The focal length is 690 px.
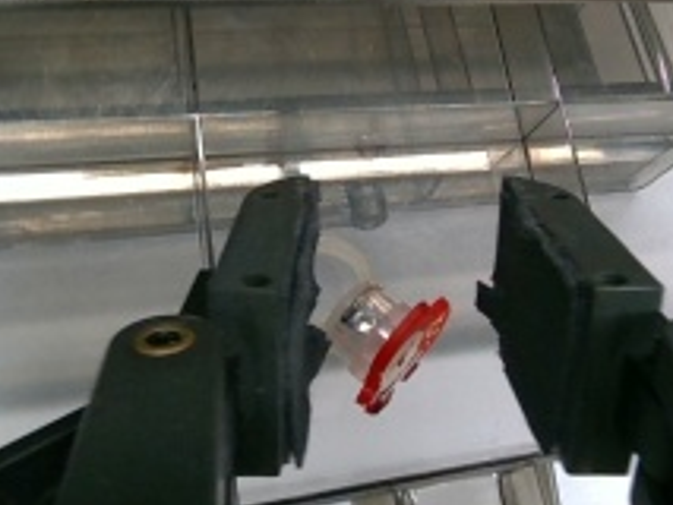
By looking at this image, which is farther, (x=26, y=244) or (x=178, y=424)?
(x=26, y=244)

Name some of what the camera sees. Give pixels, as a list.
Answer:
- smoky transparent plastic drawer box (323, 42)

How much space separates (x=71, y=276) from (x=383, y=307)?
11.9cm

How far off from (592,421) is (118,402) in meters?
0.054

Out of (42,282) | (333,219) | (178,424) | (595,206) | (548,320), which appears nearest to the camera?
(178,424)

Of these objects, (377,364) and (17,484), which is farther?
(377,364)

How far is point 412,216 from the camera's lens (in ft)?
0.712

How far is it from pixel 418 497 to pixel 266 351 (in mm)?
48

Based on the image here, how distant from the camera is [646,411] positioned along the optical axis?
0.247 ft

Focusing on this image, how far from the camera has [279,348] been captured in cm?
7.8

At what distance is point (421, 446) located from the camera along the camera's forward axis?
0.195 metres

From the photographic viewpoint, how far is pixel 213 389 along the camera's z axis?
0.066 meters

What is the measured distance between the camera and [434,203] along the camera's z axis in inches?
8.65

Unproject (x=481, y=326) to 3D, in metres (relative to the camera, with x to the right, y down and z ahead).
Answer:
(0.045, 0.023, 0.209)

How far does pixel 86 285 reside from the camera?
0.631 feet

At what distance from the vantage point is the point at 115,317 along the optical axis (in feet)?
0.627

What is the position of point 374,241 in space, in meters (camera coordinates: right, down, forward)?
(0.012, -0.003, 0.212)

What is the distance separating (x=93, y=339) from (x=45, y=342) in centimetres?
1.2
